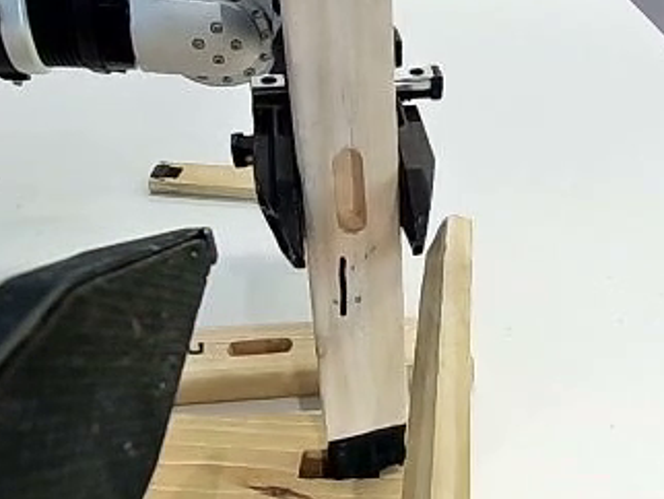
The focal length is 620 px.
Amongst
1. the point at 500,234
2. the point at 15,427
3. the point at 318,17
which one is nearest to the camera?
the point at 15,427

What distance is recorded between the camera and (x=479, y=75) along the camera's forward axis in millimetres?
572

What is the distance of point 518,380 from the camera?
330mm

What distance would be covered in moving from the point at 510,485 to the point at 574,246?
0.583ft

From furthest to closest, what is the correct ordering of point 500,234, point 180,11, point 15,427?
point 500,234 > point 180,11 > point 15,427

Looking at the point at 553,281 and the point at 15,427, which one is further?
the point at 553,281

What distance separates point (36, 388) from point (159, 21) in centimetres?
25.9

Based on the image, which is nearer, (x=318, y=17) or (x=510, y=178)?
(x=318, y=17)

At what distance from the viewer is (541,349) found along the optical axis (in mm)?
344

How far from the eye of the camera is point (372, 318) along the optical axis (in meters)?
0.248

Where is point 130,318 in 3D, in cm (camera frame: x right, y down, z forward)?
(-2.5, 0.8, 8.5)

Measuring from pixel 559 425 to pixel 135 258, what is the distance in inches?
10.92

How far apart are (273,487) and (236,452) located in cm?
2.5

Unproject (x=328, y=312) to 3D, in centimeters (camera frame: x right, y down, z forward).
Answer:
(0.0, 2.4, 24.4)

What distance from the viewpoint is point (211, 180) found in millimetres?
444

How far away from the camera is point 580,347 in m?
0.343

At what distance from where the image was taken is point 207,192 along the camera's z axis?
443 millimetres

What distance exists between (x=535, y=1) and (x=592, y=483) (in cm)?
58.3

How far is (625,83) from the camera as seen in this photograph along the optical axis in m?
0.553

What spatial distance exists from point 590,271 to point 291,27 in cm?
27.0

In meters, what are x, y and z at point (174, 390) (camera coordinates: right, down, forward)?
(-0.022, 0.020, 0.097)

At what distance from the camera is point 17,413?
69mm

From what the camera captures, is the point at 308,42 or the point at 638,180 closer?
the point at 308,42
